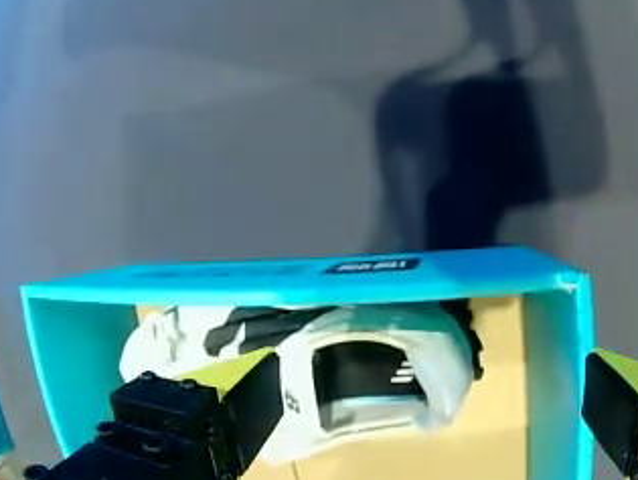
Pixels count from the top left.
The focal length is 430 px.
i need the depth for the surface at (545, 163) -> 29 centimetres
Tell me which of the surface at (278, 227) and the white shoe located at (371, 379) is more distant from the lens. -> The surface at (278, 227)
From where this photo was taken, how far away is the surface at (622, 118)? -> 27 centimetres
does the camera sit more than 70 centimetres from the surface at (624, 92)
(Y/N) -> N
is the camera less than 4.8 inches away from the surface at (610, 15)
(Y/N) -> N
